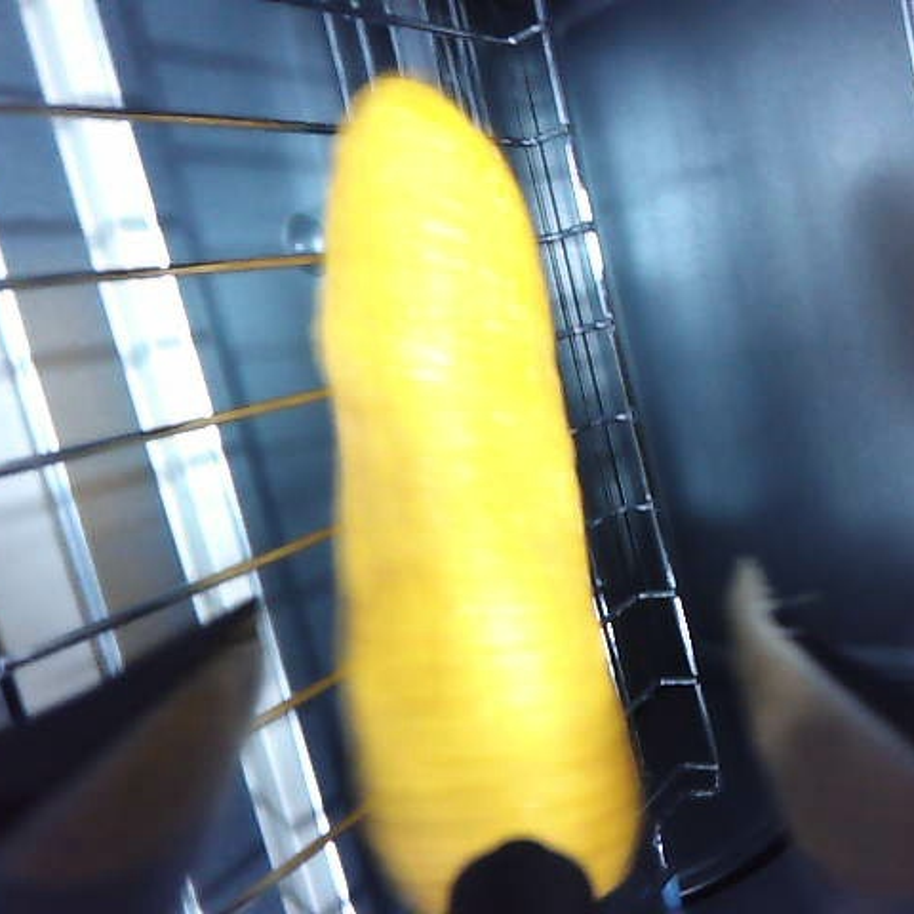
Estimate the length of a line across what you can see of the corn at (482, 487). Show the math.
True size ≈ 3.9 cm
Edges: (335, 515), (575, 471)
Apparent size = sqrt((575 - 335)^2 + (515 - 471)^2) = 244 px
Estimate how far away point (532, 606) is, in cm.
12.4
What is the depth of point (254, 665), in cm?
11.9
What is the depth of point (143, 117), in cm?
21.2
